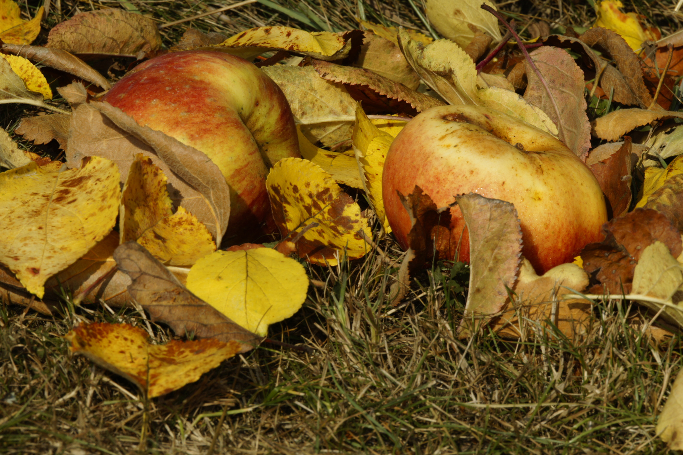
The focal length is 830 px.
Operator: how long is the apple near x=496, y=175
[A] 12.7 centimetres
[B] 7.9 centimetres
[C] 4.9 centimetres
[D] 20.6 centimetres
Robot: B
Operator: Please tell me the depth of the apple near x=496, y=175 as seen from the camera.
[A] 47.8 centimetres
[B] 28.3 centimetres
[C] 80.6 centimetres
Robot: B
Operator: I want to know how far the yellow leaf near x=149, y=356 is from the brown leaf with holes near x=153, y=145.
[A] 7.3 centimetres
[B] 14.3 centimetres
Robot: A
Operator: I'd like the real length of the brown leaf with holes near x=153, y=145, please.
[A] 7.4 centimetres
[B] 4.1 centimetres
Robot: A
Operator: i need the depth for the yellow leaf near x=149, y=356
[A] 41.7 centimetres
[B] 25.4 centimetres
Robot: B
